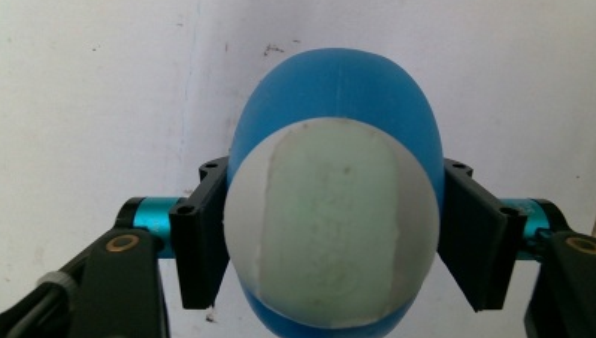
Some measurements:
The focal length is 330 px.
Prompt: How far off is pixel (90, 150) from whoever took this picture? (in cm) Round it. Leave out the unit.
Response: 26

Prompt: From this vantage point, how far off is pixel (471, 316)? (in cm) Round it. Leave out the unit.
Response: 23

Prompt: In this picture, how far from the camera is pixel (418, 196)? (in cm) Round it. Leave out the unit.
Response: 7

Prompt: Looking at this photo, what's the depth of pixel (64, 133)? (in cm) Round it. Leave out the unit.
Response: 26

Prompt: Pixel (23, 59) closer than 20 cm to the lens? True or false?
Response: false

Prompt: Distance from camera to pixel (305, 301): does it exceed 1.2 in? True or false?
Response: true

